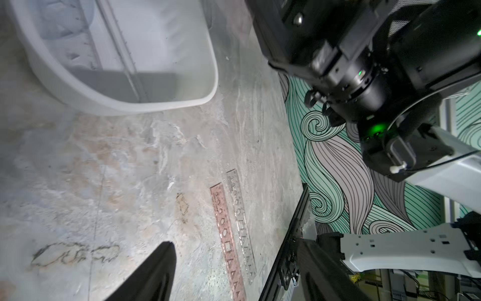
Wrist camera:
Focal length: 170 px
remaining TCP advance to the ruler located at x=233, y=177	8 in
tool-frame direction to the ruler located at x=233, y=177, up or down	down
